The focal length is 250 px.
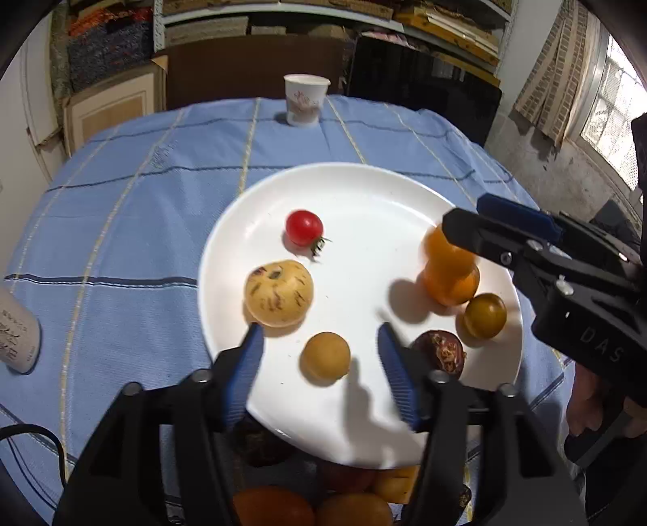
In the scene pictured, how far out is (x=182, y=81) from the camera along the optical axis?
760mm

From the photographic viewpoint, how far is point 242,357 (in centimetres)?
8.8

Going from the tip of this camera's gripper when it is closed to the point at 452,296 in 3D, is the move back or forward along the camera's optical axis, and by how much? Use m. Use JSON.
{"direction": "forward", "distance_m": 0.037}

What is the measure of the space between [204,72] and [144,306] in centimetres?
115.2

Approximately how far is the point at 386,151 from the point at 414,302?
0.267 metres

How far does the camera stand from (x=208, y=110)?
0.380 meters

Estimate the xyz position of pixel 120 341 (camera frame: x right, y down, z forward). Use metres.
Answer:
(-0.150, 0.056, 0.136)

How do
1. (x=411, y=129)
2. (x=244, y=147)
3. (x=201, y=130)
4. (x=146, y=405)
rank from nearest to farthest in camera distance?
1. (x=146, y=405)
2. (x=244, y=147)
3. (x=201, y=130)
4. (x=411, y=129)

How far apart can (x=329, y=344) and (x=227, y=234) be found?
0.329 ft

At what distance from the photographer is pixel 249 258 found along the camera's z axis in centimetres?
17.5

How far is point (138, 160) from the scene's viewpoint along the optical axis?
0.268m

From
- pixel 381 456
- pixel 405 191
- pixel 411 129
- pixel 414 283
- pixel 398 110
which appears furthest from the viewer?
pixel 398 110

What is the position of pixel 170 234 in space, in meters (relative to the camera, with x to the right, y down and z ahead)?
(-0.137, -0.029, 0.198)

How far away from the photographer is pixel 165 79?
27.98 inches

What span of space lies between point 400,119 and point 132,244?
1.803 ft

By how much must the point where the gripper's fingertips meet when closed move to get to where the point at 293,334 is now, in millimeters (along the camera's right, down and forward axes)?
(-17, 9, 25)

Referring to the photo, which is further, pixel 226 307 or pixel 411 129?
pixel 411 129

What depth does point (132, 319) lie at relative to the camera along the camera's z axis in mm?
148

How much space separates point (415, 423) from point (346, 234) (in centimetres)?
17.3

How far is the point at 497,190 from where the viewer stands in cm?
34.2

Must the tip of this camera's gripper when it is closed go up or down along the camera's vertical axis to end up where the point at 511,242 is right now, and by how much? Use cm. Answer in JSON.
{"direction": "up", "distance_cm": 4.5}

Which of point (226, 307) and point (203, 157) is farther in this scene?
point (203, 157)

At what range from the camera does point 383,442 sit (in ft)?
0.359

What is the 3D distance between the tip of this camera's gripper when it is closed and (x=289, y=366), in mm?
33

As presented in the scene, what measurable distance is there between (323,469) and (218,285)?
0.126 meters

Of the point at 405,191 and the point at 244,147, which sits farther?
the point at 244,147

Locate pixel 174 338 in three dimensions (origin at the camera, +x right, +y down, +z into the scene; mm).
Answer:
(-102, 50, 148)
